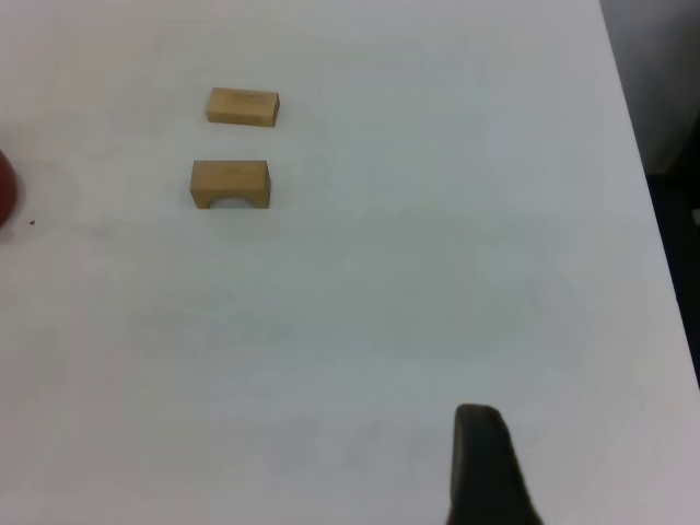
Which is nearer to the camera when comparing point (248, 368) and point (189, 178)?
point (248, 368)

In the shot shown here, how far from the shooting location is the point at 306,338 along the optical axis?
0.509m

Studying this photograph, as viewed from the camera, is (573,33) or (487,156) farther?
(573,33)

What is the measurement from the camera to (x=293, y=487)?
45.5cm

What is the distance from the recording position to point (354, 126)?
2.012ft

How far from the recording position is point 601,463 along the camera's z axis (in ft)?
1.522

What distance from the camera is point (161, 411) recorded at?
48.1cm

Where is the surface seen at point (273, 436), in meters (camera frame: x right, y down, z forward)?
(-0.050, 0.120, 0.472)

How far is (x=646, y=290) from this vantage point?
0.530 m

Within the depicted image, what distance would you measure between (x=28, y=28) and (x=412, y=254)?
1.495ft

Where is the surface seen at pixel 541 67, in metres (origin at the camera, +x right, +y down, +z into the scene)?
(0.192, -0.195, 0.649)

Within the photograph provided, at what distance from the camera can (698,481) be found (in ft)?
1.501

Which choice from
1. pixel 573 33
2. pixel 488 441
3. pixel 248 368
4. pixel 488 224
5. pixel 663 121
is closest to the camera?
pixel 488 441

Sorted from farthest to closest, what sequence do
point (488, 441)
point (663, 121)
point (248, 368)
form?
point (663, 121), point (248, 368), point (488, 441)

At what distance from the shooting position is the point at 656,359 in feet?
1.646

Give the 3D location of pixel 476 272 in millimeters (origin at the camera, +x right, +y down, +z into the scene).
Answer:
(107, 4, 538)

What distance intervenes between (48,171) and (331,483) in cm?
36.5

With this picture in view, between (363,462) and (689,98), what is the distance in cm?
91.9

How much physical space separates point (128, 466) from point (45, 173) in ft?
0.902

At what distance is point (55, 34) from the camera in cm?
66.9

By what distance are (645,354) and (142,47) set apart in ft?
1.751

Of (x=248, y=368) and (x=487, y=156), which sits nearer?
(x=248, y=368)

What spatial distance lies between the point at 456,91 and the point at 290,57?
0.543 ft
